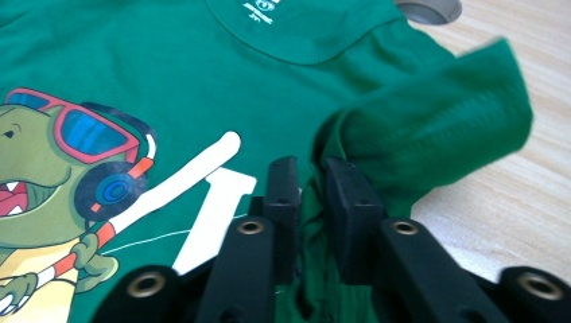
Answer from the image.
What depth would a depth sensor at the camera report for the point at (564,189)?
Options: 5.5 in | 9.6 in | 16.8 in | 29.4 in
5.5 in
Which of the point at (546,123) or the point at (32,221) is the shorter distance from the camera?
Options: the point at (32,221) | the point at (546,123)
the point at (32,221)
Depth of the point at (101,285) from the viewer?
Options: 2.6 in | 4.4 in
4.4 in
distance camera the point at (225,116)
Options: 6.0 in | 12.6 in | 26.5 in | 55.4 in
6.0 in
Looking at this photo, is the point at (247,123) or the point at (272,38) farther from where the picture was taken?
Options: the point at (247,123) | the point at (272,38)
the point at (272,38)
what's the real distance the point at (546,123) to the point at (101,285)
Options: 9.0 in | 14.9 in
9.0 in
